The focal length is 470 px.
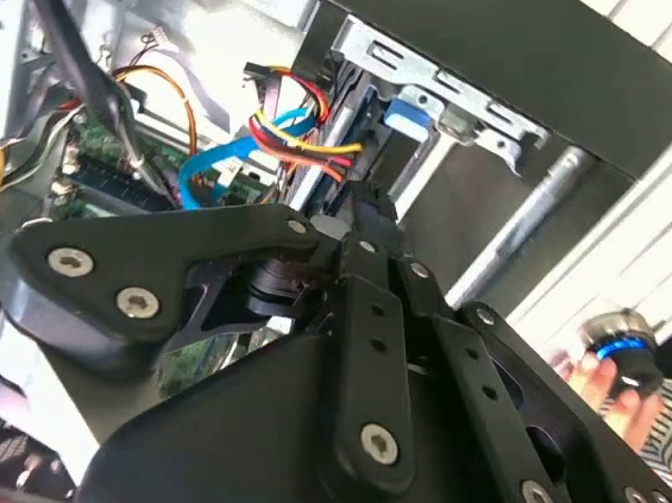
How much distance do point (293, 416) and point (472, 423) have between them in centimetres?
3.0

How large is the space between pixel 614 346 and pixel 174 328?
448 millimetres

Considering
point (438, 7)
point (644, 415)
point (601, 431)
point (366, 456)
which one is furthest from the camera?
point (644, 415)

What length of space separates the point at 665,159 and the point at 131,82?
0.395 meters

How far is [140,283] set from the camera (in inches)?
2.91

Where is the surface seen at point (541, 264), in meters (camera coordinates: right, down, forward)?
(0.084, 0.005, 0.193)

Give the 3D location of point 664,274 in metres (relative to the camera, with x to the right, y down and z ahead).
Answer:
(0.287, 0.020, 0.412)

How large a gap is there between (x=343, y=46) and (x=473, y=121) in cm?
6.3

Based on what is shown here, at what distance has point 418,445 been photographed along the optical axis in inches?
3.00

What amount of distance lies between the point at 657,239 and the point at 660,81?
29.3 centimetres

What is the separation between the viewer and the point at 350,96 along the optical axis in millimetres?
199

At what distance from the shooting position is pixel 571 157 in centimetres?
17.4

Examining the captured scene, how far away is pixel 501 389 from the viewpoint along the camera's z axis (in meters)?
0.087

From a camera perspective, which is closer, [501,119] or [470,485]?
[470,485]

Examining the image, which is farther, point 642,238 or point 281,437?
point 642,238

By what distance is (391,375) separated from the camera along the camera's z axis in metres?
0.077

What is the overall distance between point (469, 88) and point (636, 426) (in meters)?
0.430

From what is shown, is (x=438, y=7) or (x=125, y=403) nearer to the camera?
(x=125, y=403)

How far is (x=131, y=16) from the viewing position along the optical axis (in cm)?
29.8

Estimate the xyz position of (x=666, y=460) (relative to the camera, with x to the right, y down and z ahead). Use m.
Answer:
(0.479, 0.303, 0.688)

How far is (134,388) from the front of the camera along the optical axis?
69 mm

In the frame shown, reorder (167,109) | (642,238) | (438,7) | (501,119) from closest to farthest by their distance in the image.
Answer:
(438,7) < (501,119) < (167,109) < (642,238)

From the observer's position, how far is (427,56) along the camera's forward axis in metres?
0.151
